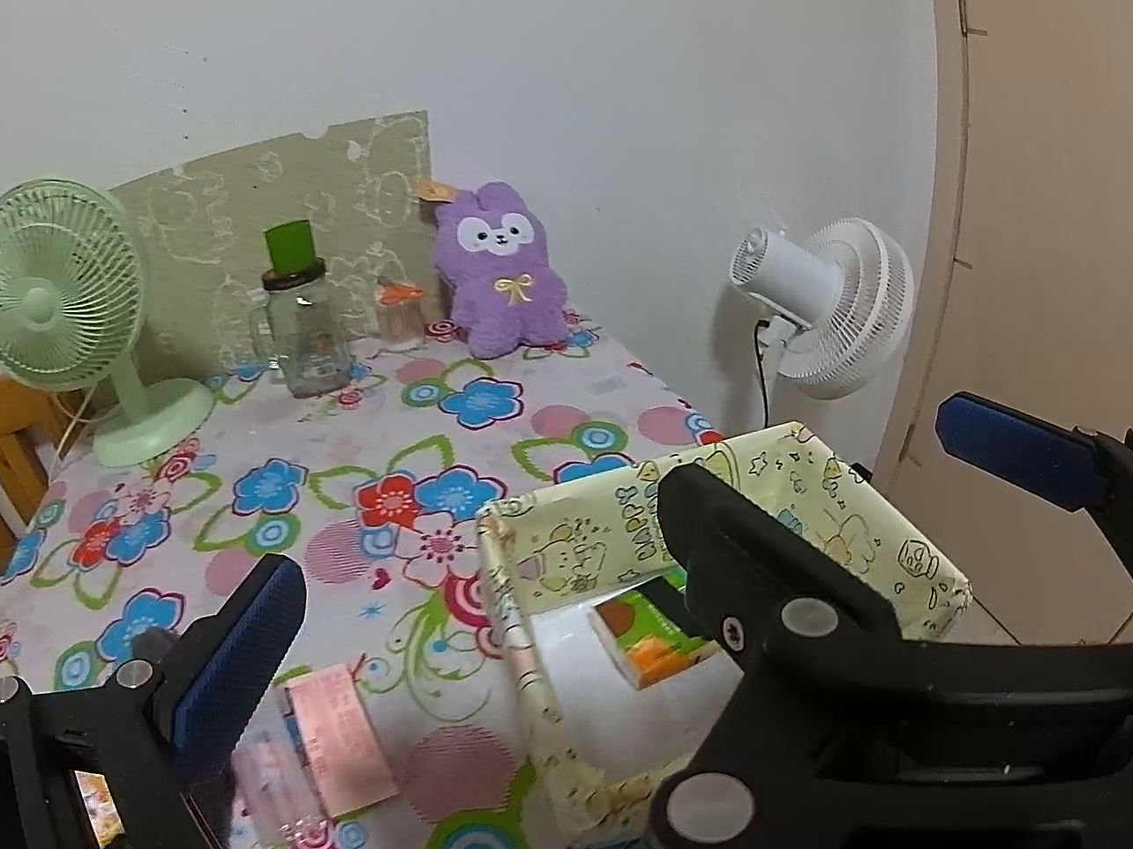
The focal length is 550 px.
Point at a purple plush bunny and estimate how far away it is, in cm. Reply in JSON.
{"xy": [489, 251], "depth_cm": 59.8}
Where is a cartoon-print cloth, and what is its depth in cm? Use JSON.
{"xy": [367, 482], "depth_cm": 43.6}
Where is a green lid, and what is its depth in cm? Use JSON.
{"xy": [288, 243], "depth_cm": 49.8}
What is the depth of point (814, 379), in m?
0.705
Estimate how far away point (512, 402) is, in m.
0.528
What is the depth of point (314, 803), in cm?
20.7
